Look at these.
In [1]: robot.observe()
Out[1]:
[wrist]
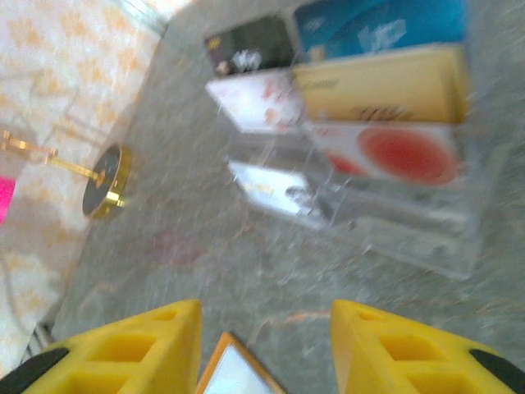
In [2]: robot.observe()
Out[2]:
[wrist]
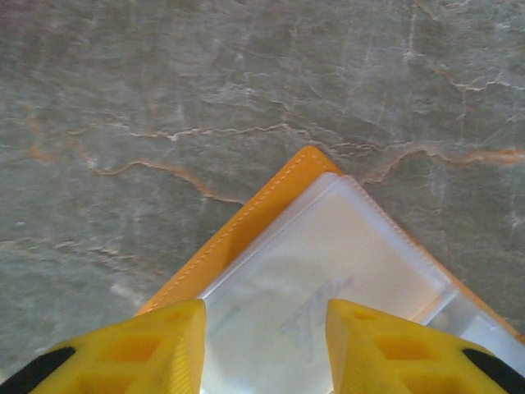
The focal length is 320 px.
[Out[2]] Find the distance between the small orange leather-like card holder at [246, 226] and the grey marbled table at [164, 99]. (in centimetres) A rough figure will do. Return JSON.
{"estimate_cm": 7}
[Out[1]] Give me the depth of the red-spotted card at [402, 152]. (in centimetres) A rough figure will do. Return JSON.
{"estimate_cm": 17}
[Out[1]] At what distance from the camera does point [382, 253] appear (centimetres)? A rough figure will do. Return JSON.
{"estimate_cm": 22}
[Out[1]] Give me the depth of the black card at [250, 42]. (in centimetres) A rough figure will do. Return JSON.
{"estimate_cm": 22}
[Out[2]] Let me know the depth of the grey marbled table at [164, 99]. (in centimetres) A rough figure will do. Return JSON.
{"estimate_cm": 15}
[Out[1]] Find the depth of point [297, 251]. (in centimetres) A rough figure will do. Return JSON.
{"estimate_cm": 27}
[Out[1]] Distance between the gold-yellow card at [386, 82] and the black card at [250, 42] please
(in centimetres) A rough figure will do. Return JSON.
{"estimate_cm": 10}
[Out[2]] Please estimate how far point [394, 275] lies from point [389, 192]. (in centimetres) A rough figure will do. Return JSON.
{"estimate_cm": 3}
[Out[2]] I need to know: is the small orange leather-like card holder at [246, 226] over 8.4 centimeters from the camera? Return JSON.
{"estimate": true}
